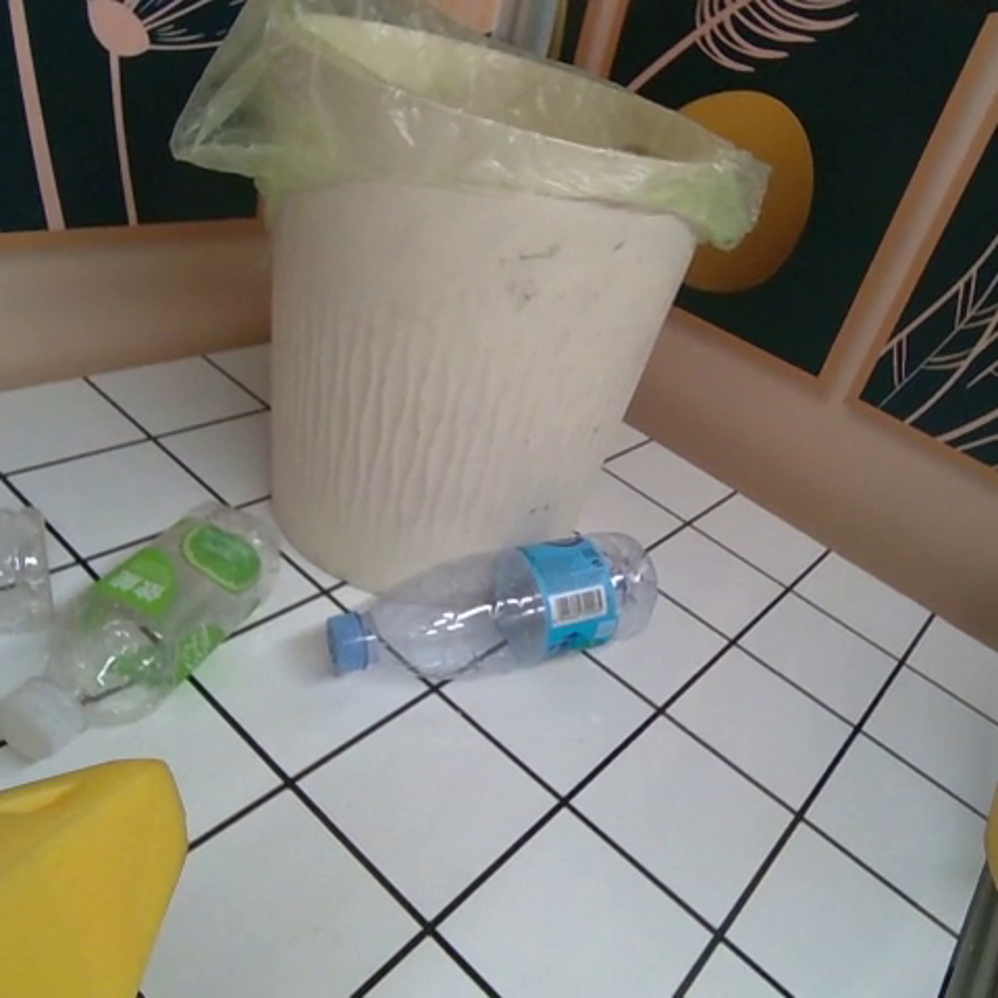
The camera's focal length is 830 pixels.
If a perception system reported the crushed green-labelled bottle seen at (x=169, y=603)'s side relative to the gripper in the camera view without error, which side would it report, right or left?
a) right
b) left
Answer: b) left
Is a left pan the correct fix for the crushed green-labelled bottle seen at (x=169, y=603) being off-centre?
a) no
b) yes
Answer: b) yes
